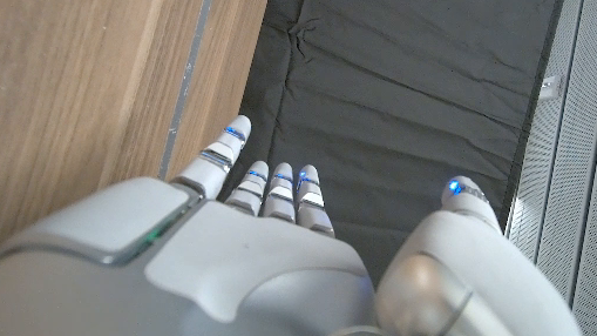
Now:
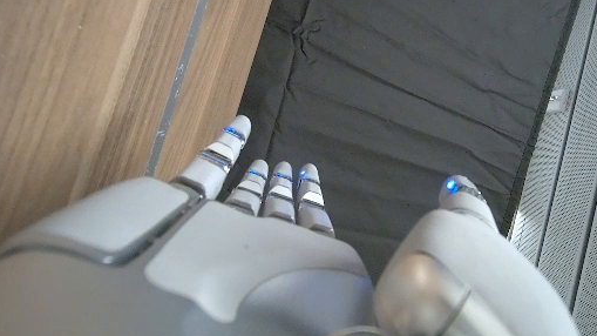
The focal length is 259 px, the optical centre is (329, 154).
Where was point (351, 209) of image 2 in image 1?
[353, 203]
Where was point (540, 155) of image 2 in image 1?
[535, 142]
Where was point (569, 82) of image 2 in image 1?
[560, 70]
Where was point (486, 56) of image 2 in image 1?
[478, 47]
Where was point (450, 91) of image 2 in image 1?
[445, 82]
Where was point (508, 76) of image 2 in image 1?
[500, 65]
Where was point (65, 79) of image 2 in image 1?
[93, 76]
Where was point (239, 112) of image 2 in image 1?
[240, 111]
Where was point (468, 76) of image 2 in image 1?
[462, 67]
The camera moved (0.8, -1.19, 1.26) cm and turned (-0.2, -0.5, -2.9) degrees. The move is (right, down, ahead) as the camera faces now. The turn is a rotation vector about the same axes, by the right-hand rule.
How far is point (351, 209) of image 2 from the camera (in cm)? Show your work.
Same point in image 1: (353, 203)
Lens distortion: small
With the camera's turn undone = (353, 203) rotated by (0.2, 0.5, 2.9) degrees = (353, 203)
Disparity in y = 203 - 209 = -6 px, too small to triangulate
Estimated depth ≈ 67.2 cm
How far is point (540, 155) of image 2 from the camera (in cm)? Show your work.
Same point in image 1: (535, 142)
Lens distortion: small
With the camera's turn undone = (535, 142) rotated by (0.2, 0.5, 2.9) degrees = (539, 152)
Disparity in y = 152 - 155 = -3 px, too small to triangulate
Estimated depth ≈ 150.9 cm
